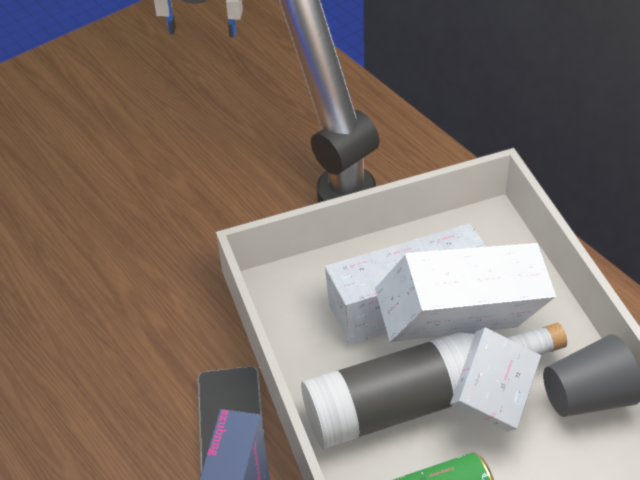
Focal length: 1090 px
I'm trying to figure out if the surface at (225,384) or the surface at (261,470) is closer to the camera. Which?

the surface at (261,470)

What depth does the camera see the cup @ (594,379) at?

1.17 metres

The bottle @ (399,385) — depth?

1.17 metres

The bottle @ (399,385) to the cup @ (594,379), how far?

0.21 metres

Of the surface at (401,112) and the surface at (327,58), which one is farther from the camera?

the surface at (401,112)

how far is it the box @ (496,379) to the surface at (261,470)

0.27 metres

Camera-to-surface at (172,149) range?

1.54 metres

